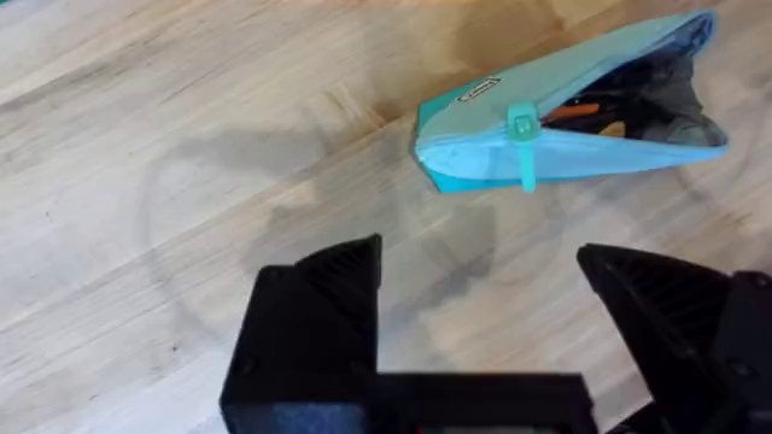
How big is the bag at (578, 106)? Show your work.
Physical size ≈ 23.0 cm
Endpoints: (416, 134), (692, 87)
Apparent size = √((692 − 416)² + (134 − 87)²) = 280 px
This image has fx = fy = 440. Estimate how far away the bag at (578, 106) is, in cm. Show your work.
Depth = focal length × physical size ÷ apparent size = 440 × 23.0 ÷ 280 = 36.1 cm
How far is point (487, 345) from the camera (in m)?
0.395
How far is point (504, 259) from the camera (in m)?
0.392
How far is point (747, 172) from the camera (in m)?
0.437
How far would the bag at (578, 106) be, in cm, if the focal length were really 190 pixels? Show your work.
Depth = focal length × physical size ÷ apparent size = 190 × 23.0 ÷ 280 = 15.6 cm
